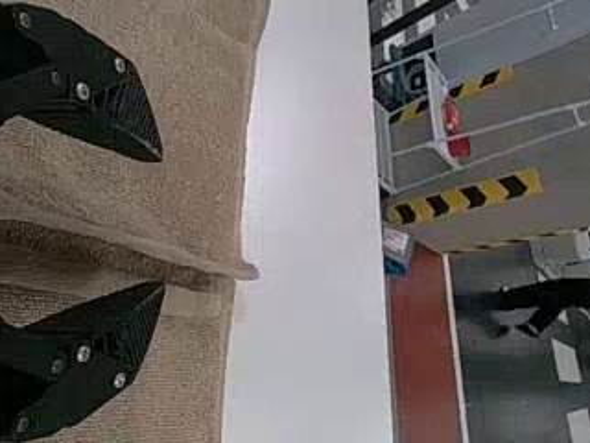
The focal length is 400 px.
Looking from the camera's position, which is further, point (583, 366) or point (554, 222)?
point (583, 366)

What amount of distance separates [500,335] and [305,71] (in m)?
3.949

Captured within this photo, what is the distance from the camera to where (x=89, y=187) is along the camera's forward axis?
224 mm

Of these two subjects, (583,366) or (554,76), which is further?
(583,366)

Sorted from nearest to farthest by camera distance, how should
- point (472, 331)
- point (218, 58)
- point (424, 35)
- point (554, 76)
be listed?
point (218, 58)
point (554, 76)
point (424, 35)
point (472, 331)

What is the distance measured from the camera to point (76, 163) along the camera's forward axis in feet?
0.731

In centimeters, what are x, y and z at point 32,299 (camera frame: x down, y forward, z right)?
(3.8, 19.8, -12.9)

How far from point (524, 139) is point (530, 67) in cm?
42.6

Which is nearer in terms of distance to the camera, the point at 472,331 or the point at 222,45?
the point at 222,45

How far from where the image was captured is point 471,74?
221.1 cm

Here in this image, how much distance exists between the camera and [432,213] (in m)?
2.170

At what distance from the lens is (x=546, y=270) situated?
625.0 centimetres

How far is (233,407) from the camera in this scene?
0.266 meters

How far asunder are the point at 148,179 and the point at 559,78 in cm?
223.5

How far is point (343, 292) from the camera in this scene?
0.389 m

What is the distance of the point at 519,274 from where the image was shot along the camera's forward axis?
490.2cm

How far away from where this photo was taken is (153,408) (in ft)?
0.755

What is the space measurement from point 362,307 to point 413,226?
79.03 inches

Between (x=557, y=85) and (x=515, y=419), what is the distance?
2.943m

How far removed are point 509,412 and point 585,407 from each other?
14.607 feet

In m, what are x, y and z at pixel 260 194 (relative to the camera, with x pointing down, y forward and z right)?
(-0.022, 0.336, -0.028)

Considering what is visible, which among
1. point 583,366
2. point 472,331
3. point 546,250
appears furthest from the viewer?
point 583,366

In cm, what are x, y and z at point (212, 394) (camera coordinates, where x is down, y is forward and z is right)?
(10.9, 25.4, -5.2)
